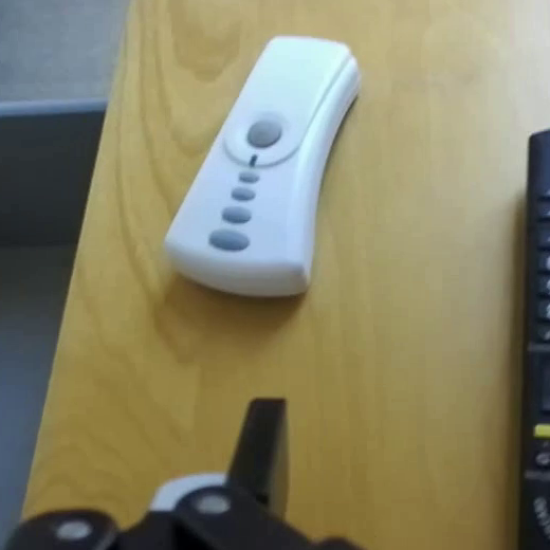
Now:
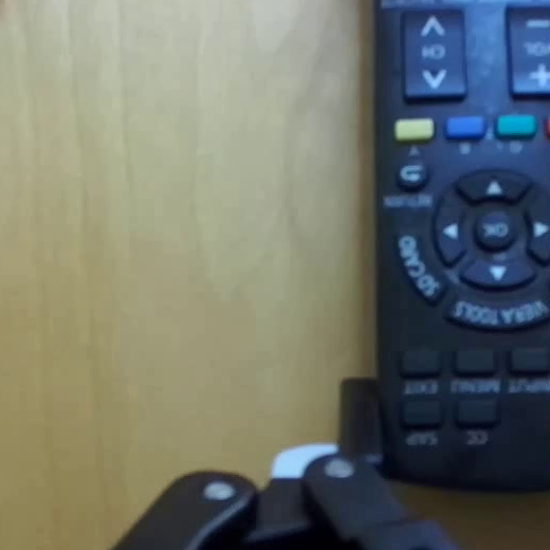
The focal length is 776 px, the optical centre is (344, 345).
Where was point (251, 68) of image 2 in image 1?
[460, 368]
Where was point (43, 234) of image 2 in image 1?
[326, 471]
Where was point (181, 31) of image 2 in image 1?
[415, 341]
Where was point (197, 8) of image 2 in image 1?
[425, 327]
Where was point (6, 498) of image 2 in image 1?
out of view
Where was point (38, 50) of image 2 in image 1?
[323, 348]
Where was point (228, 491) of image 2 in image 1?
on the gripper
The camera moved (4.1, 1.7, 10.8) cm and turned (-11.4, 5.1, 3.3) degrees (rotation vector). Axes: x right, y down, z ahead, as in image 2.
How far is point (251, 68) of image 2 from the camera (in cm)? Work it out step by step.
In image 1: (460, 368)
Lens distortion: small
With the camera's turn undone = (460, 368) rotated by (11.4, -5.1, -3.3) degrees = (388, 208)
Parallax in y = 208 - 68 = 140 px
Pixels from centre = 208 - 345 = -137 px
Depth = (focal length * move down - pixels from centre * move ahead) / parallax = (776 * 1.7 - (-137) * 10.8) / 140 = (1319.2 - (-1479.6)) / 140 = 2798.8 / 140 = 20.0 cm
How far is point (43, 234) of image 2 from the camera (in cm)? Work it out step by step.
In image 1: (326, 471)
Lens distortion: small
With the camera's turn undone = (326, 471) rotated by (11.4, -5.1, -3.3) degrees = (260, 319)
Parallax in x = 260 - 43 = 217 px
Pixels from centre = 260 - 344 = -84 px
Depth = (focal length * move right - pixels from centre * move ahead) / parallax = (776 * 4.1 - (-84) * 10.8) / 217 = (3181.6 - (-907.2)) / 217 = 4088.8 / 217 = 18.8 cm
